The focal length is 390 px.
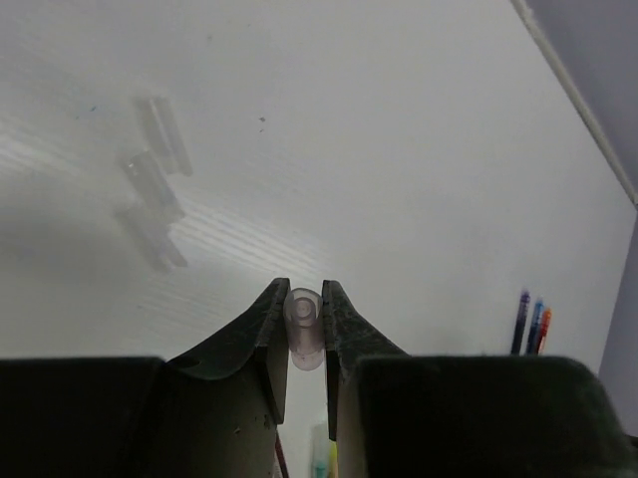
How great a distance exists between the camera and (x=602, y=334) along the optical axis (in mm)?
681

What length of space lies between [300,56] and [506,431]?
0.888 ft

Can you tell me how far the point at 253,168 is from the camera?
0.810ft

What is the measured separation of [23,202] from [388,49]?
26.7 cm

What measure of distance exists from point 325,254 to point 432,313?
0.481 ft

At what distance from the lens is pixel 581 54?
0.48 metres

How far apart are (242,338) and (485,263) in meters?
0.39

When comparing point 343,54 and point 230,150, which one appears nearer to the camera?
point 230,150

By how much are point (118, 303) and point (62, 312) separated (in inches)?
0.99

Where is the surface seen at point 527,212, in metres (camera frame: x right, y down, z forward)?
(0.250, -0.039, 0.471)

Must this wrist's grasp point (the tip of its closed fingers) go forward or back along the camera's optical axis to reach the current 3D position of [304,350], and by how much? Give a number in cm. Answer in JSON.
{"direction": "back", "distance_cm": 2.5}

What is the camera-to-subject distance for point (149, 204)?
8.30 inches

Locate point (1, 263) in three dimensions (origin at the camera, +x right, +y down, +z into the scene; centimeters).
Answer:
(-14.5, 0.9, 17.5)

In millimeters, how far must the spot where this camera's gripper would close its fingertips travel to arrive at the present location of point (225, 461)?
91

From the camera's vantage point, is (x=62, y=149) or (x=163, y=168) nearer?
(x=62, y=149)

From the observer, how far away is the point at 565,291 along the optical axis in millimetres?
564

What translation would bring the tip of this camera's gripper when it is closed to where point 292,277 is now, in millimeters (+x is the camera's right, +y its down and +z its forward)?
(-15, 7, 123)

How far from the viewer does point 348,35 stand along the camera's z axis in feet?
0.93

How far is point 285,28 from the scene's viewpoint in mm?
251

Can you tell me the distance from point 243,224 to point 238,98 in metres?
0.08

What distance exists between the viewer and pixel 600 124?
589 mm

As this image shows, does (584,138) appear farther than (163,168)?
Yes

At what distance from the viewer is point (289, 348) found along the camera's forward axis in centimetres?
12.7

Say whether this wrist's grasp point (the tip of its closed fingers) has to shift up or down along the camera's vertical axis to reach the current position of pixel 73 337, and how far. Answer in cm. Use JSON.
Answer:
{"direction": "down", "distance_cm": 3.1}

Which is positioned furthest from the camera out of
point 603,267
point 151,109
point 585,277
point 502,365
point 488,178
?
point 603,267

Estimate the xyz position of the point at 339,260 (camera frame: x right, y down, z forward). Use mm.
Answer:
(13, 12, 297)

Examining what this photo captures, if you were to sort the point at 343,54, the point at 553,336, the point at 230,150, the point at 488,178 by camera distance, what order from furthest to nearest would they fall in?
the point at 553,336, the point at 488,178, the point at 343,54, the point at 230,150
